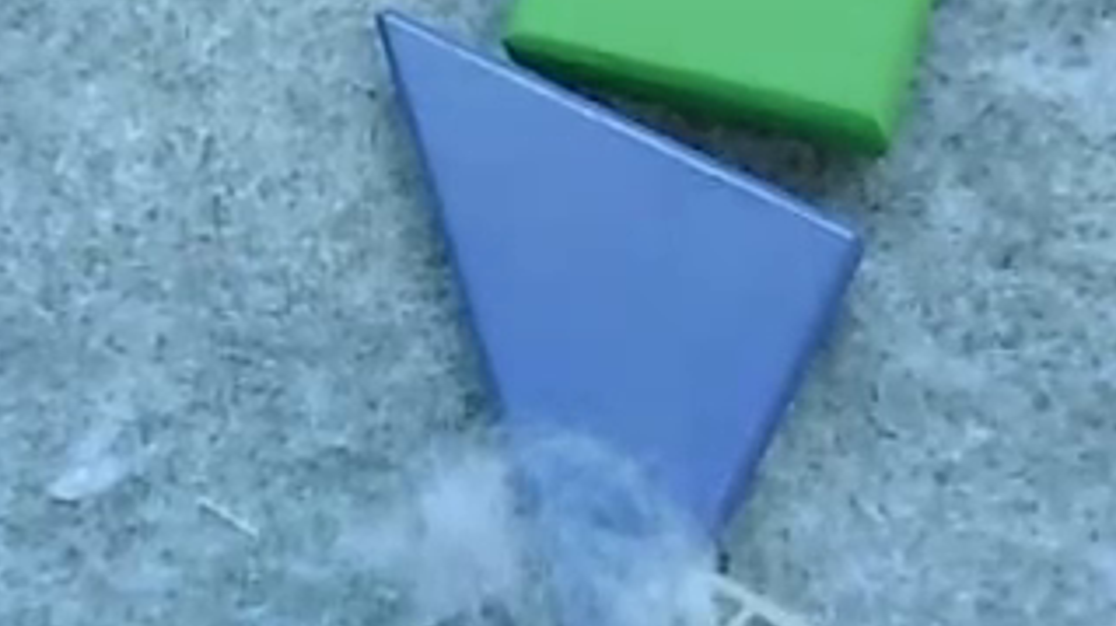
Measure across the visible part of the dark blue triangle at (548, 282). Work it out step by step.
Real size ≈ 2.5 cm
Edge pixels: (492, 394), (630, 122)
Size in pixels = √((630 − 492)² + (394 − 122)²) = 305 px
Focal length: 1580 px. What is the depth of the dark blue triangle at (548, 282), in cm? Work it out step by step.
Distance = focal length × real size / size in pixels = 1580 × 2.5 / 305 = 13.0 cm
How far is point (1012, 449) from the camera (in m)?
0.134
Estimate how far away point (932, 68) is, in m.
0.139
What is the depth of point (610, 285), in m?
0.131
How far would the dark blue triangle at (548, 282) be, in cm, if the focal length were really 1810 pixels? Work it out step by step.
Distance = focal length × real size / size in pixels = 1810 × 2.5 / 305 = 14.8 cm
